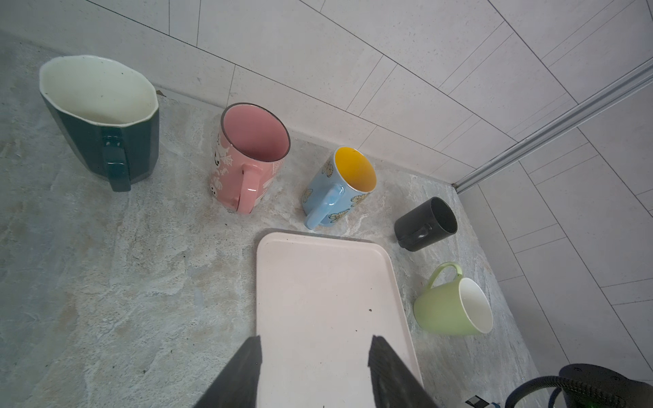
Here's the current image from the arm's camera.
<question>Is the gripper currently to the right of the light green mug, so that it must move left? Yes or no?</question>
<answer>No.</answer>
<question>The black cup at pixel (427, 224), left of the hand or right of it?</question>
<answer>Right.</answer>
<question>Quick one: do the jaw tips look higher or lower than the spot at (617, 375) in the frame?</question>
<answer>Higher.</answer>
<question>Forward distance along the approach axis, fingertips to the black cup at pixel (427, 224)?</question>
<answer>Around 13.1 inches.</answer>
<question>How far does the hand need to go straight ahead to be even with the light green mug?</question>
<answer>Around 8.0 inches.</answer>
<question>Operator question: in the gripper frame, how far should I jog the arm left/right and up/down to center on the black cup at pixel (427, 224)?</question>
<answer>9.0 inches right, then 5.0 inches down.</answer>
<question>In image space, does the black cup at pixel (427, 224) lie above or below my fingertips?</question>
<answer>Above.</answer>
